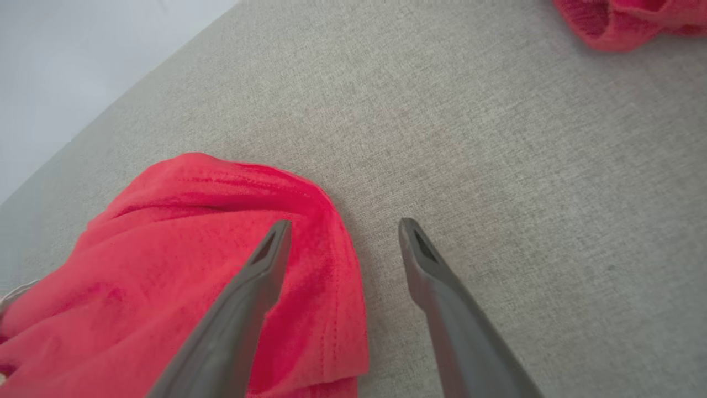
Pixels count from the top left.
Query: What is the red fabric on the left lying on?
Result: A grey woven-looking surface
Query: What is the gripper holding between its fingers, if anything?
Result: The gripper has nothing between its fingertips.
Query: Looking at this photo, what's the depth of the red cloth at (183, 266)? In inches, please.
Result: The picture puts the red cloth at (183, 266) at a depth of 5.4 inches.
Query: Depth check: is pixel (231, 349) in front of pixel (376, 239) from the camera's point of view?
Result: yes
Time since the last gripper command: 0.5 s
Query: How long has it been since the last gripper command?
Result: It has been 0.5 s since the last gripper command.
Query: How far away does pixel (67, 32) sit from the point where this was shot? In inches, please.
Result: The camera sees pixel (67, 32) at a depth of 14.4 inches.
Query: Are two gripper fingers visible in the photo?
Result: Yes, two are visible.
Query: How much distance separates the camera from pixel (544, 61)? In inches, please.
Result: Pixel (544, 61) appears at a camera distance of 5.0 inches.
